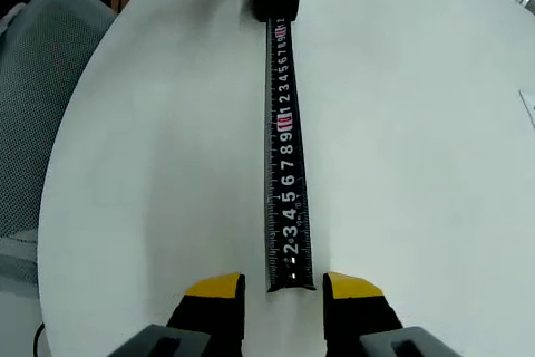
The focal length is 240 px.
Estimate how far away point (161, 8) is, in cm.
24.7
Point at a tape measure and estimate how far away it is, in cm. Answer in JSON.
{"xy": [289, 250], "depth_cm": 12.3}
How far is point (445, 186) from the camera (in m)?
0.150
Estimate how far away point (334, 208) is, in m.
0.148
